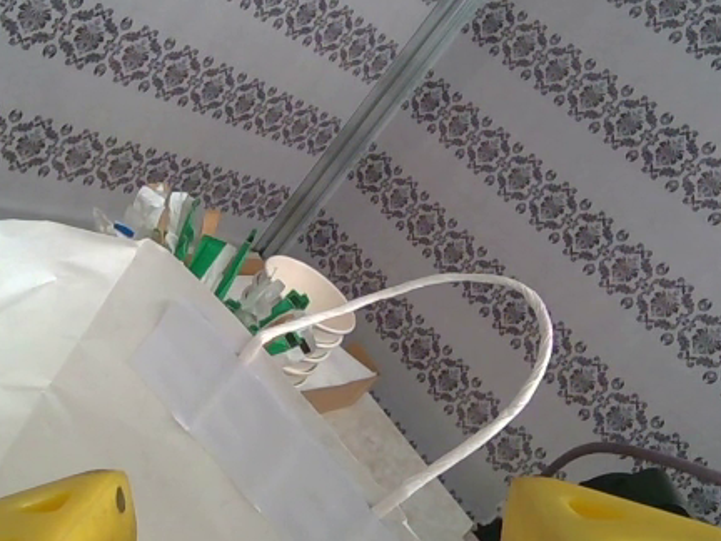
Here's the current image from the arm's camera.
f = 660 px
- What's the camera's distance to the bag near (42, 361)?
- 0.274 m
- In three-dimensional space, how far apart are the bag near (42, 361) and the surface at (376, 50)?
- 0.751 m
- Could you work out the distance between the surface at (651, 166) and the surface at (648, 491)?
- 0.525 m
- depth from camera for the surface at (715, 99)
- 0.772 m
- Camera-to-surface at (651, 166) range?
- 0.802 m
